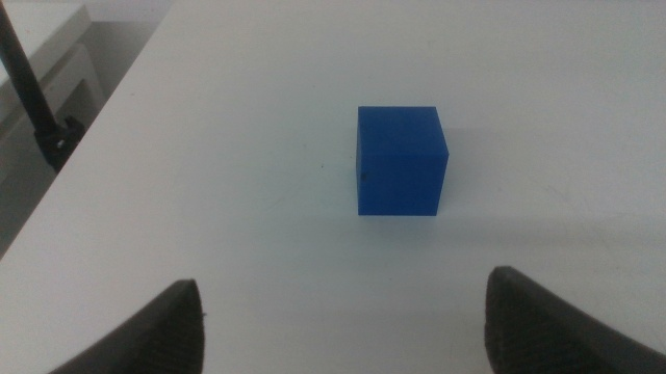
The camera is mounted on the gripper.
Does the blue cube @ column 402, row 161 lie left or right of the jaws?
Right
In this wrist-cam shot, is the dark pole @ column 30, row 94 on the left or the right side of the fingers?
Left
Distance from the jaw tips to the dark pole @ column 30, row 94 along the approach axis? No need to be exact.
33 cm
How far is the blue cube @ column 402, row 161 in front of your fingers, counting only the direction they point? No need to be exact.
14 cm
